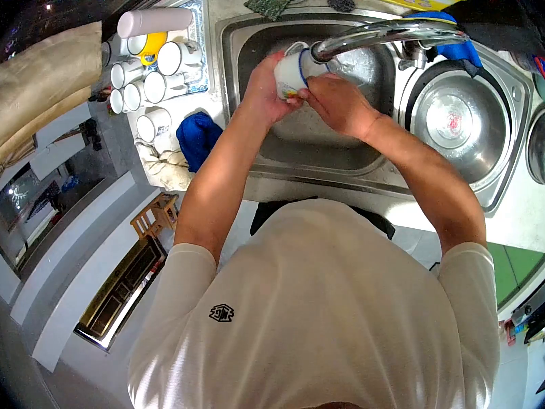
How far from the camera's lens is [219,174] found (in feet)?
0.98

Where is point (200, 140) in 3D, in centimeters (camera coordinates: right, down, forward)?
(-17.5, -15.6, 47.5)

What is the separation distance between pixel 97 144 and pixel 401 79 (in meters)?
3.00

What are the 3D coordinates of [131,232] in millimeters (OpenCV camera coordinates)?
(-1366, 254, 1684)

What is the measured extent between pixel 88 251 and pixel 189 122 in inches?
90.84

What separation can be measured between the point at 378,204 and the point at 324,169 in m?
0.16

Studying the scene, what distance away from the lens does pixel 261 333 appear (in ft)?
0.55

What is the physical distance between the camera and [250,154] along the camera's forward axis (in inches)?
12.82

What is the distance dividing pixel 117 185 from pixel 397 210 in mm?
2544

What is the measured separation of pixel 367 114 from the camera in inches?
10.80

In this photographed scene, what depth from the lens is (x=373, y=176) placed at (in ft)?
1.44

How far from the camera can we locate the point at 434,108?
0.35 meters

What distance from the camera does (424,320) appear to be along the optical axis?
143mm

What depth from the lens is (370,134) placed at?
0.924ft

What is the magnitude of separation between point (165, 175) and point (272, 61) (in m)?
0.47

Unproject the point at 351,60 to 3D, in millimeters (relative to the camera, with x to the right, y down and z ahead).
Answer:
(200, -380, 425)

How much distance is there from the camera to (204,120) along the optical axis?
466 millimetres
